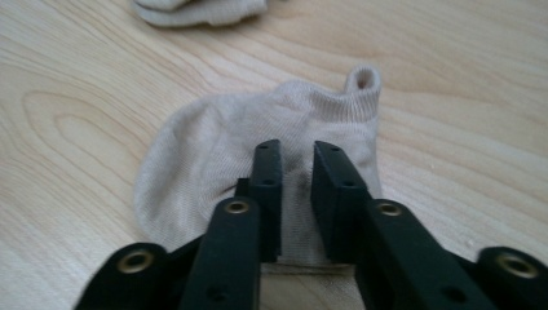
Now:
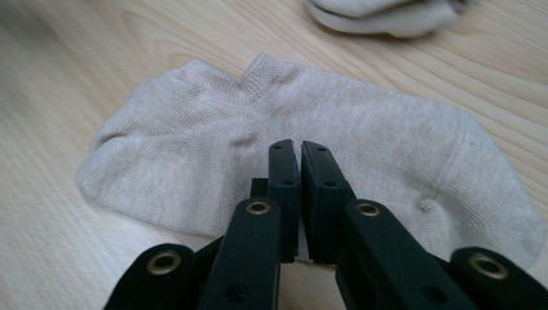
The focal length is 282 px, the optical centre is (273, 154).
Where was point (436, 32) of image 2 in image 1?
[259, 18]
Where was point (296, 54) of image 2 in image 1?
[121, 53]
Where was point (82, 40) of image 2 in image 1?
out of view
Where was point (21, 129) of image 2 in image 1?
out of view
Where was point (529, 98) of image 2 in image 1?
[337, 70]
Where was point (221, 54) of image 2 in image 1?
[41, 60]
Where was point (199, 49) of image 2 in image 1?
[16, 57]
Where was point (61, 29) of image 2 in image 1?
out of view
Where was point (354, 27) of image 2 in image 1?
[173, 20]
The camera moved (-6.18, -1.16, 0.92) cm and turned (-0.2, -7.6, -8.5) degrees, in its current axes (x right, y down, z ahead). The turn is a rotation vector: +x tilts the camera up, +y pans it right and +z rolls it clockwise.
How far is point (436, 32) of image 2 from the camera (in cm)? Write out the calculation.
In image 1: (259, 18)
Lens distortion: small
Corrected for the turn = (259, 18) rotated by (0.2, 7.6, 8.5) degrees = (317, 18)
Shift in x = 317 − 436 = -119 px
Pixels from centre = 317 − 273 = 44 px
Depth = (focal length × move right − pixels from centre × move ahead) ÷ shift = (282 × (-6.18) − 44 × 0.92) ÷ (-119) = (-1742.76 − 40.48) ÷ (-119) = -1783.24 ÷ (-119) = 15.0 cm
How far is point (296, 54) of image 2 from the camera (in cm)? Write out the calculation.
In image 1: (121, 53)
Lens distortion: small
Corrected for the turn = (121, 53) rotated by (0.2, 7.6, 8.5) degrees = (181, 40)
Shift in x = 181 − 296 = -115 px
Pixels from centre = 181 − 273 = -92 px
Depth = (focal length × move right − pixels from centre × move ahead) ÷ shift = (282 × (-6.18) − (-92) × 0.92) ÷ (-115) = (-1742.76 − (-84.64)) ÷ (-115) = -1658.12 ÷ (-115) = 14.4 cm
